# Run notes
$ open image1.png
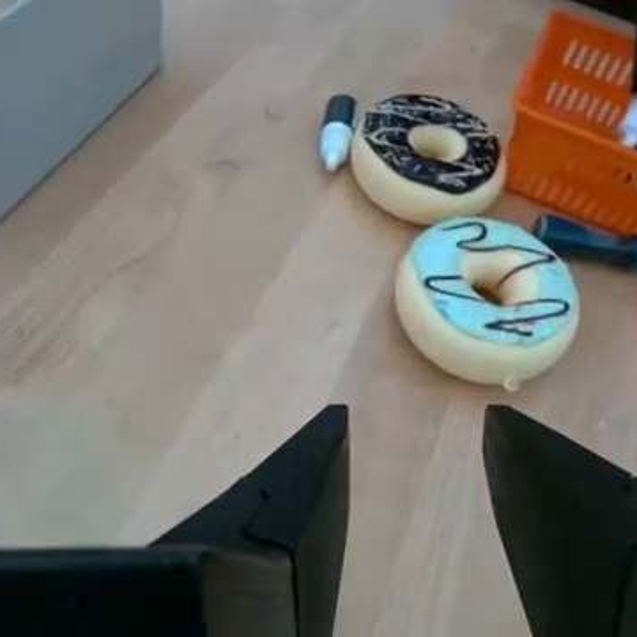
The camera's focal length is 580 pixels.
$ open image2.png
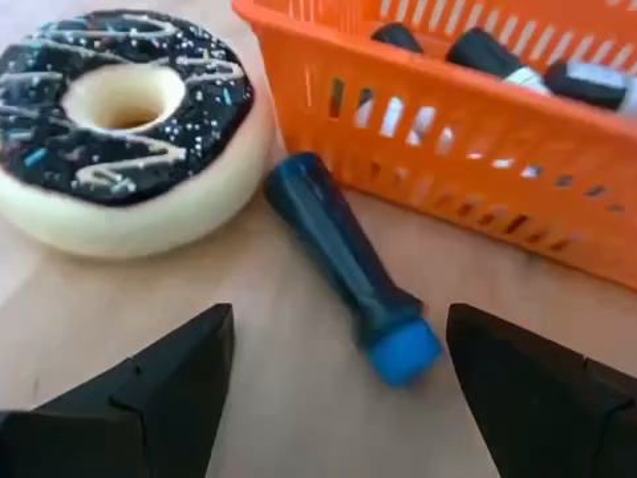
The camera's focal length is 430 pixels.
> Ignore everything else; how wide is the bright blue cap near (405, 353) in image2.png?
16 millimeters
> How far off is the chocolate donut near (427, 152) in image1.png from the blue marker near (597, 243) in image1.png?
101 millimeters
